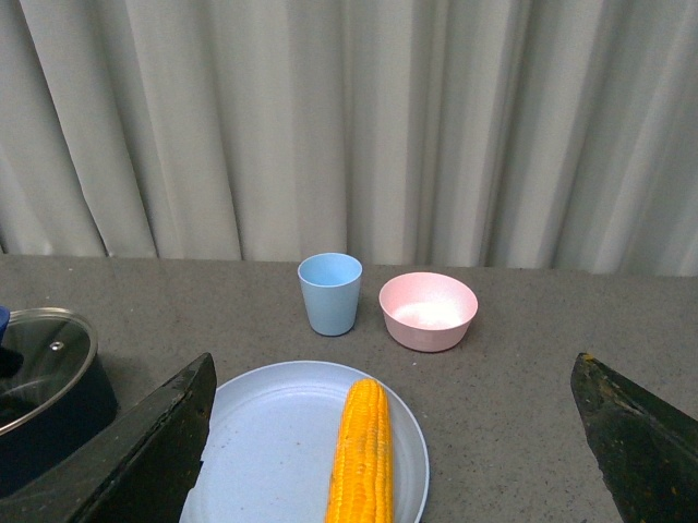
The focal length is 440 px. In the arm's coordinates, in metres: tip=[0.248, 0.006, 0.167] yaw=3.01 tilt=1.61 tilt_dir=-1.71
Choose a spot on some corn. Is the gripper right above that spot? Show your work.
Corn: at (362, 473)
Going straight down, the gripper lands: below the image
Gap right in the image ≈ -0.004 m
Gap up in the image ≈ 0.139 m
Image right, in the arm's axes = (cos(yaw), sin(yaw)) = (cos(3.01), sin(3.01)) = (-0.991, 0.131)
Image up, in the arm's axes = (-sin(yaw), cos(yaw)) = (-0.131, -0.991)
Move = gap right · image right + gap up · image up = -0.004 · (-0.991, 0.131) + 0.139 · (-0.131, -0.991) = (-0.014, -0.138) m
New position = tip + move = (0.248, 0.006) + (-0.014, -0.138) = (0.234, -0.132) m
Distance to move = √((-0.014)² + (-0.138)²) = 0.139 m
Lined up (within 0.02 m)? 0.139 ≥ 0.02, so no
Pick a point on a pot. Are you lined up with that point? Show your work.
Pot: at (57, 400)
Going straight down, the gripper lands: below the image
Gap right in the image ≈ -0.256 m
Gap up in the image ≈ 0.187 m
Image right, in the arm's axes = (cos(yaw), sin(yaw)) = (cos(3.01), sin(3.01)) = (-0.991, 0.131)
Image up, in the arm's axes = (-sin(yaw), cos(yaw)) = (-0.131, -0.991)
Move = gap right · image right + gap up · image up = -0.256 · (-0.991, 0.131) + 0.187 · (-0.131, -0.991) = (0.229, -0.219) m
New position = tip + move = (0.248, 0.006) + (0.229, -0.219) = (0.477, -0.213) m
Distance to move = √(0.229² + (-0.219)²) = 0.317 m
Lined up (within 0.02 m)? 0.317 ≥ 0.02, so no
